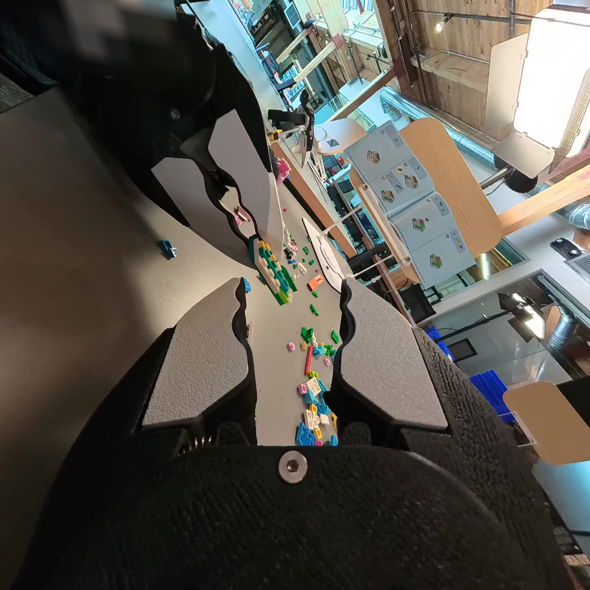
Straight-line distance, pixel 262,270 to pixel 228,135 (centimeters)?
8.4 cm
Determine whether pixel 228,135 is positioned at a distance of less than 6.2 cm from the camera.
no
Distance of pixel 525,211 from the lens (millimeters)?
2489 mm
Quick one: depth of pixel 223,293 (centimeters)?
10.7 cm
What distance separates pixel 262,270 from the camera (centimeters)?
14.5 cm
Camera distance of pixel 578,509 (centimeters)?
234.7 cm
